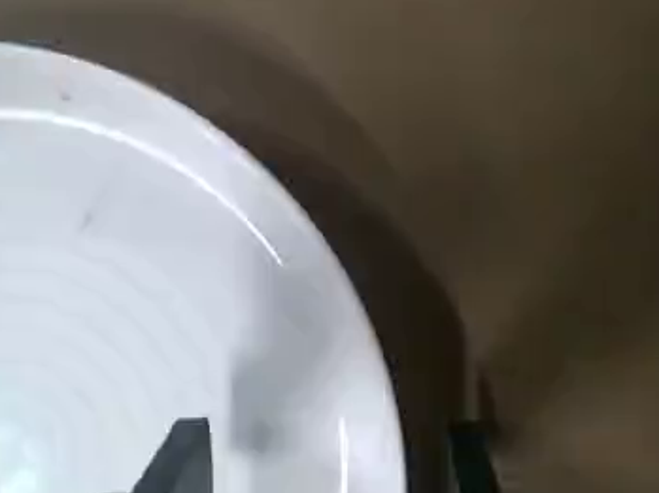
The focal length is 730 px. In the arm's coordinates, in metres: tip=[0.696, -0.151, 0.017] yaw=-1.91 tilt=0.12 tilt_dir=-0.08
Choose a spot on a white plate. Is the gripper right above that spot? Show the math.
White plate: pixel (31, 267)
Going straight down, the gripper lands at: (330, 450)
Gap right in the picture ≈ -0.067 m
Gap up in the picture ≈ 0.039 m
Picture right, in the arm's axes = (cos(yaw), sin(yaw)) = (cos(-1.91), sin(-1.91)) = (-0.333, -0.943)
Picture up, in the arm's axes = (-sin(yaw), cos(yaw)) = (0.943, -0.333)
Move = gap right × picture right + gap up × picture up = -0.067 × (-0.333, -0.943) + 0.039 × (0.943, -0.333) = (0.059, 0.050) m
Target = tip + move = (0.696, -0.151) + (0.059, 0.050) = (0.755, -0.101) m
Distance to move = √(0.059² + 0.050²) = 0.077 m
Lined up (within 0.02 m)? 0.077 ≥ 0.02, so no
